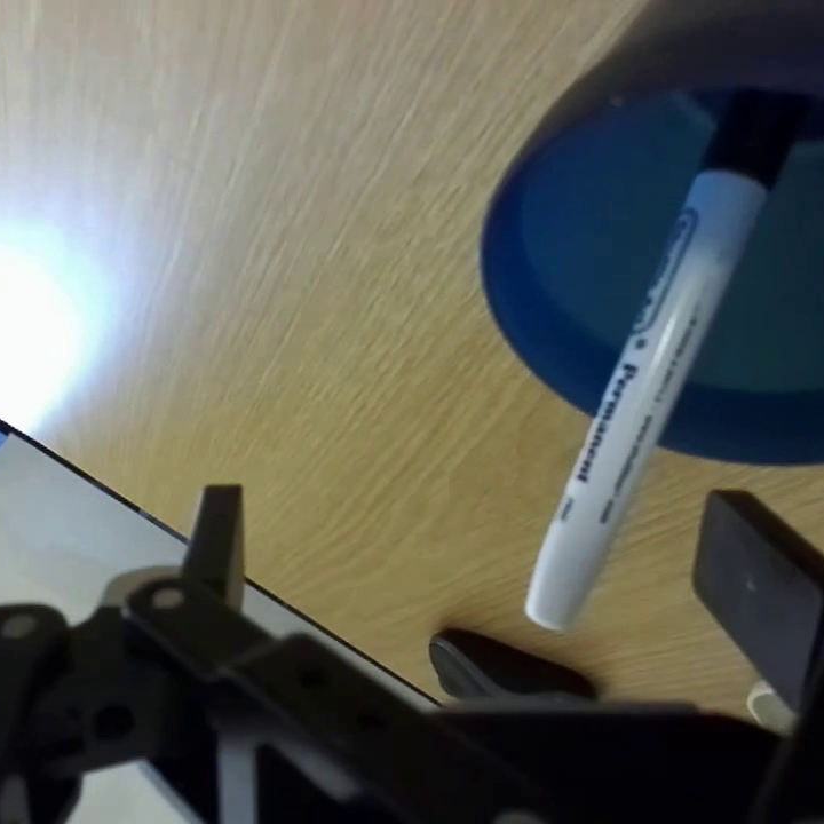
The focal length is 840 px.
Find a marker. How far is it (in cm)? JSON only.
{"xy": [749, 150], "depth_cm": 13.8}
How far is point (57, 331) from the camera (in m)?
0.416
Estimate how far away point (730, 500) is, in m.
0.151
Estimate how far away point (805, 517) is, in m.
0.271
